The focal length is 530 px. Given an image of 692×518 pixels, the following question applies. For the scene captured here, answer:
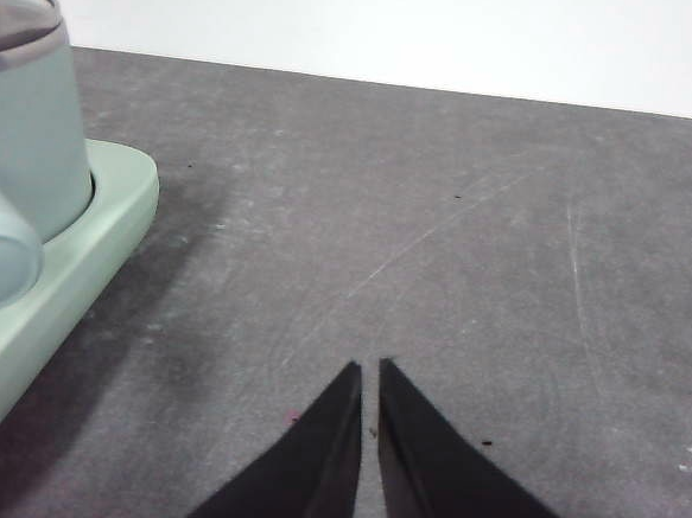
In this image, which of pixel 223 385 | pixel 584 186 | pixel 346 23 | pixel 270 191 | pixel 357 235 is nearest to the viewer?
pixel 223 385

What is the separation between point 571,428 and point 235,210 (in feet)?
0.868

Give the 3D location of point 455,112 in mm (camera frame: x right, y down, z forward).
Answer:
(127, -172, 617)

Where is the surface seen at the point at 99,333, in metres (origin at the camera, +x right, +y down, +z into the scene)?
(-0.128, 0.039, 0.285)

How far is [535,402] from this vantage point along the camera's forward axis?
0.882 feet

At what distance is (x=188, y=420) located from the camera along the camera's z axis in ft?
0.804

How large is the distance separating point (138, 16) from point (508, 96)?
1.528 ft

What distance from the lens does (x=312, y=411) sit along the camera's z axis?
9.7 centimetres

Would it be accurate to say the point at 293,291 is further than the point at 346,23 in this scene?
No

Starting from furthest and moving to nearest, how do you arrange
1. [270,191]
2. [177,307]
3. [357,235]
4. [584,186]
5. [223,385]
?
[584,186] → [270,191] → [357,235] → [177,307] → [223,385]

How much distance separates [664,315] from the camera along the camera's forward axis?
335mm

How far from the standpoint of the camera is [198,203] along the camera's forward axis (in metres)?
0.401

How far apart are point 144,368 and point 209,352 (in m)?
0.031

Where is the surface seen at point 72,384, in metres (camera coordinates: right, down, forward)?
(-0.127, 0.058, 0.257)

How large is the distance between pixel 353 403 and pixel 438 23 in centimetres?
61.5

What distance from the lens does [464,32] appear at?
2.053 ft

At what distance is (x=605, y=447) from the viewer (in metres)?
0.250

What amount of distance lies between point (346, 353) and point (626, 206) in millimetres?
308

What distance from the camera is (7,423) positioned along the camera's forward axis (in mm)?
236

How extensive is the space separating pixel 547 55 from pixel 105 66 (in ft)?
1.709

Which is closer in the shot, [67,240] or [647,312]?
[67,240]

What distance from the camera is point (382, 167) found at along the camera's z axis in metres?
0.479

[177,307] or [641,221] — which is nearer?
[177,307]
